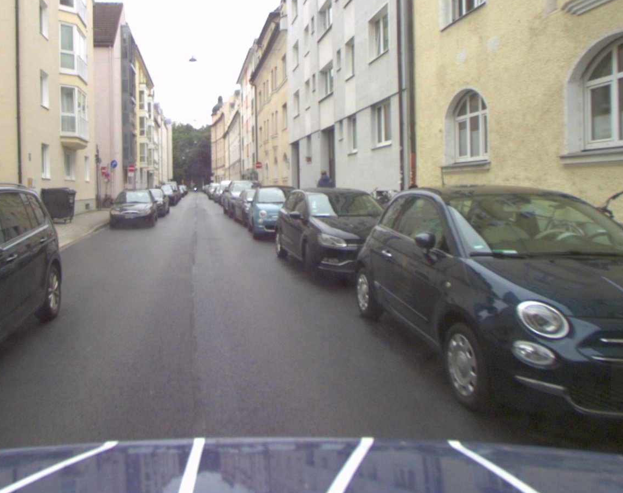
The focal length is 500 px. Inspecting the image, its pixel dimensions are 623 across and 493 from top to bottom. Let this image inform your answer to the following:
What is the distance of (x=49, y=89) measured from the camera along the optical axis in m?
17.4

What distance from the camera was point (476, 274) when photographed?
393cm

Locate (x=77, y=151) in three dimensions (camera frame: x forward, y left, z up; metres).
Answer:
(21.58, 11.14, 4.46)

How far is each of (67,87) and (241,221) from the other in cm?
968

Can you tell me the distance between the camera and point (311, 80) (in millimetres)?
24407

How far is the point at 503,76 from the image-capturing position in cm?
1007

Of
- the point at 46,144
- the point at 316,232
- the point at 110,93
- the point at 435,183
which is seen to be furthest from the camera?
the point at 110,93

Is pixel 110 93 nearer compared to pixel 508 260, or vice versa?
pixel 508 260

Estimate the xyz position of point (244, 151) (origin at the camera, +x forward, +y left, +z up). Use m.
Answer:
(61.05, 8.63, 11.82)

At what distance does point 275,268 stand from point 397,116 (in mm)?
6953

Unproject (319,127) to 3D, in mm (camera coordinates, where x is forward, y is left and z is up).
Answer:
(23314, -183, 5540)

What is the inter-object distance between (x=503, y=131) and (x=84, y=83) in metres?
18.2

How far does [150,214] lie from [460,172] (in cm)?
1100

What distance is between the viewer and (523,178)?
980 centimetres

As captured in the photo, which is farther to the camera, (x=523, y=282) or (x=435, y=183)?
(x=435, y=183)

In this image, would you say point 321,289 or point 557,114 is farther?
point 557,114

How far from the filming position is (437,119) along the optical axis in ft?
41.5

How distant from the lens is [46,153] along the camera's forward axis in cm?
1760

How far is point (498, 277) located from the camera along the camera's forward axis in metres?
3.92

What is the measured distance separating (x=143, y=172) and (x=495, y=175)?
45.3 meters

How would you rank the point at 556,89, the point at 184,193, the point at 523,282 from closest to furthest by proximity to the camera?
the point at 523,282
the point at 556,89
the point at 184,193

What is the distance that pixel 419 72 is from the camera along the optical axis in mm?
13409

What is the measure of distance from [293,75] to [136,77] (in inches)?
893
